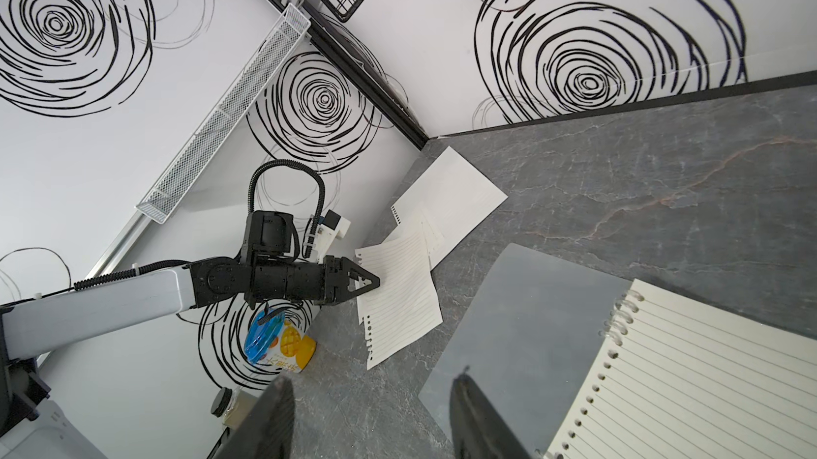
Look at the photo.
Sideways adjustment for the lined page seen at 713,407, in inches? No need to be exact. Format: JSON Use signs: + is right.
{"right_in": 9}

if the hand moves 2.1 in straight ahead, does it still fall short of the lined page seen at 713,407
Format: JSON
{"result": true}

